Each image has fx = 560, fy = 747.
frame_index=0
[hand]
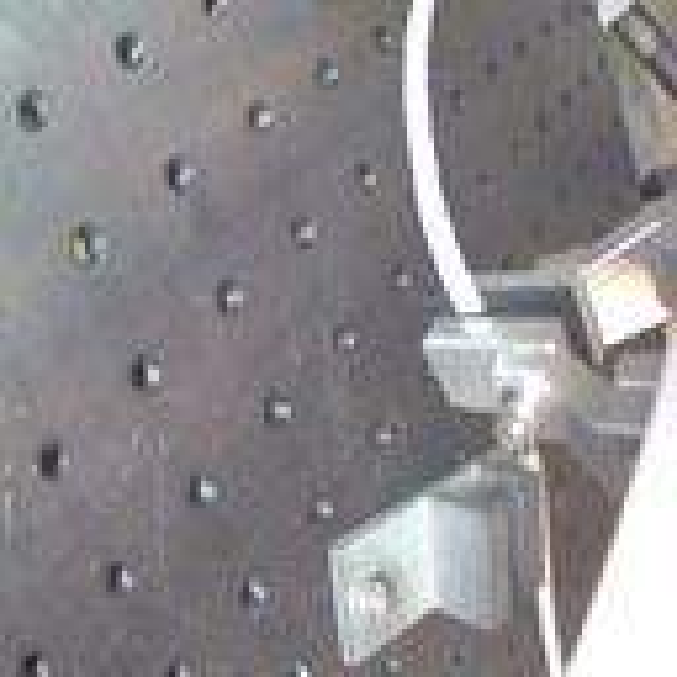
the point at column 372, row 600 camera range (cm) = 14.6
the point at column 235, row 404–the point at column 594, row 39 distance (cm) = 22.9
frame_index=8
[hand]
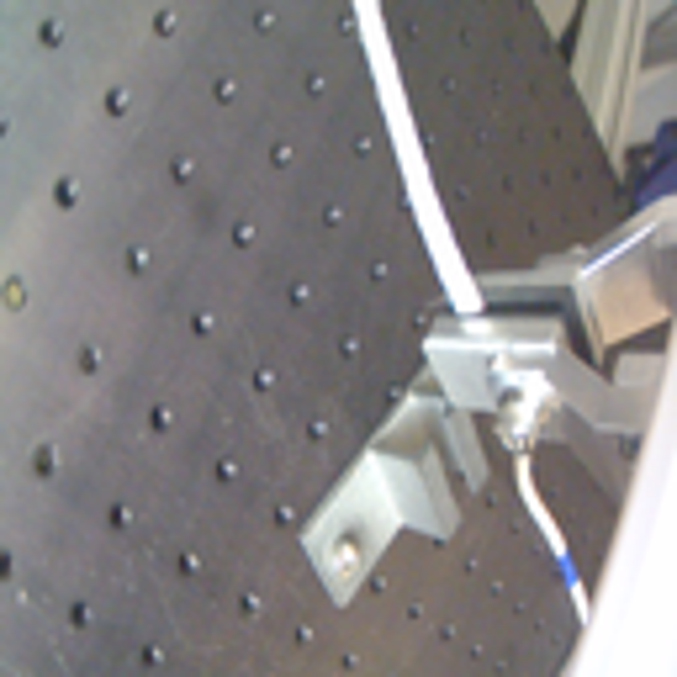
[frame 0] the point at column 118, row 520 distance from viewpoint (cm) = 11.1
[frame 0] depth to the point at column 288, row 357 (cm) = 13.7
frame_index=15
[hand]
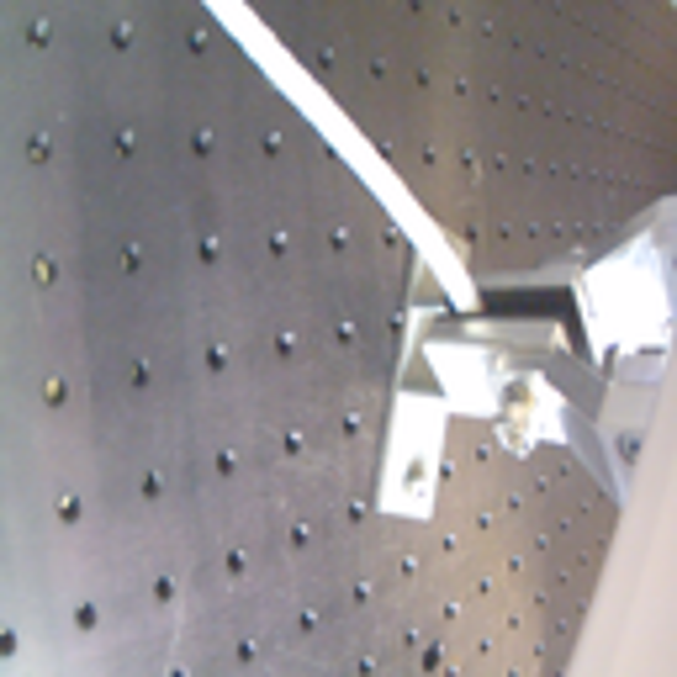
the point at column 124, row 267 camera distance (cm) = 14.7
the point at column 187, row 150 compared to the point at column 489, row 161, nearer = point at column 187, row 150
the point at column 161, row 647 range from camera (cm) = 15.2
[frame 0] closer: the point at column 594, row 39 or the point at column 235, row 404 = point at column 235, row 404
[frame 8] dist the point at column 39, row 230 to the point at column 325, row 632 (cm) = 13.6
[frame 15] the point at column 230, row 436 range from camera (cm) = 16.6
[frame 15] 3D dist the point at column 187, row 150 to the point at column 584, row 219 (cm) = 23.6
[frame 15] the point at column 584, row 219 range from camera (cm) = 29.9
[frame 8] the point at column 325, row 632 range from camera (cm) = 18.7
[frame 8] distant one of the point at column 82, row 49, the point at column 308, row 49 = point at column 308, row 49
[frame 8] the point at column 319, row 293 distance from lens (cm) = 18.5
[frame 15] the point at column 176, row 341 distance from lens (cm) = 15.6
